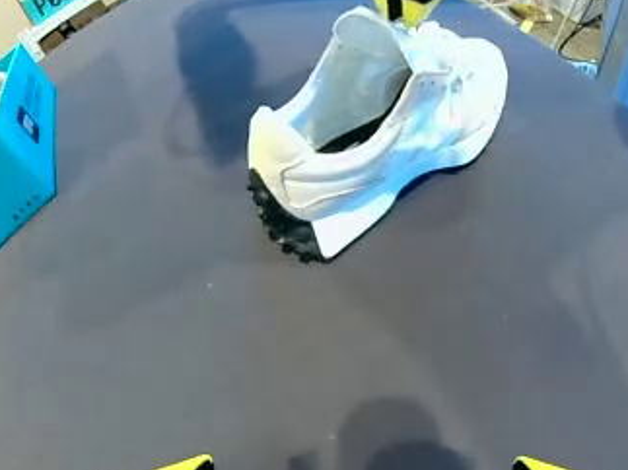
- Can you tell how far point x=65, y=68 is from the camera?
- about 71.6 cm
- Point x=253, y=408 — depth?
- about 27.6 cm
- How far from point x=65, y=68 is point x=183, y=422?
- about 80.2 cm
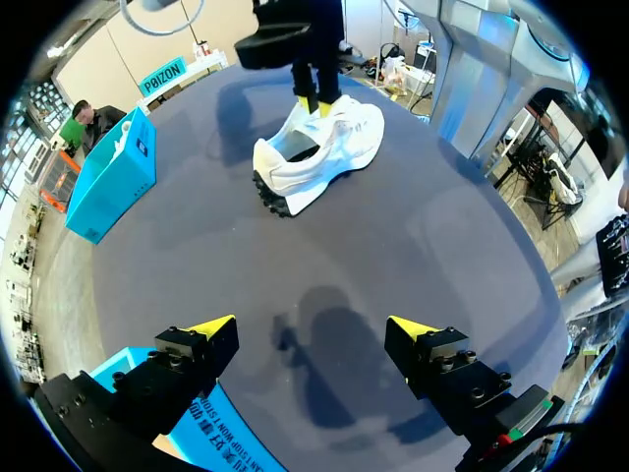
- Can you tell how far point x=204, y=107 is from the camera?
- about 52.3 cm
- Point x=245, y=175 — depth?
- about 37.1 cm
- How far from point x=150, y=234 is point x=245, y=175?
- about 24.5 cm
